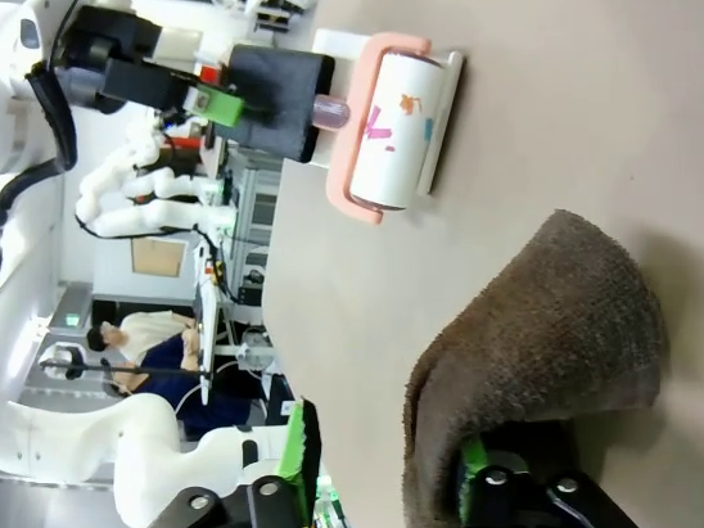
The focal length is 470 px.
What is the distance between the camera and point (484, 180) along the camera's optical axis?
287mm

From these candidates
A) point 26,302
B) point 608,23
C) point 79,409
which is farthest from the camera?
point 26,302

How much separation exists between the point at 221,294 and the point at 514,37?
2.060 m

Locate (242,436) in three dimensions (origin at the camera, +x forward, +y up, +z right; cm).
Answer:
(68.5, -26.6, -17.2)

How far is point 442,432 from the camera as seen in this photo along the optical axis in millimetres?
115

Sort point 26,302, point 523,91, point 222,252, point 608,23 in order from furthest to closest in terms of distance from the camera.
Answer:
point 26,302 > point 222,252 > point 523,91 > point 608,23

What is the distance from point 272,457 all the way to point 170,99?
545mm

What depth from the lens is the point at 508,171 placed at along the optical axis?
0.267m

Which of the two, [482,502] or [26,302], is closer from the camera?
[482,502]

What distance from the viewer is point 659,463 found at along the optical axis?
15.4 centimetres

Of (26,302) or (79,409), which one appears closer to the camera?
(79,409)

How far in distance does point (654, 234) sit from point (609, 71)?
8.7 cm

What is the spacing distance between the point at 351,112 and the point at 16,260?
14.750 ft

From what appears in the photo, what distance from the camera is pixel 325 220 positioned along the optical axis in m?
0.552

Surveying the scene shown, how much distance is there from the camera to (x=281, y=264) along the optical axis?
2.366 feet

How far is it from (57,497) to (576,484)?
12.387 feet

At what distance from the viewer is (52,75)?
296 mm

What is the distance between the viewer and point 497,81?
28.0 centimetres

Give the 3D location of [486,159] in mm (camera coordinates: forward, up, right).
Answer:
(287, 67, 85)

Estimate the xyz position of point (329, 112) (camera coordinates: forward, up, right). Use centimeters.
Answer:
(33.4, 11.1, -1.7)

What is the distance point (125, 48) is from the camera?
0.327m

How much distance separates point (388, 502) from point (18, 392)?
4.411 metres

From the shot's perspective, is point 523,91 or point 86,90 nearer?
point 523,91
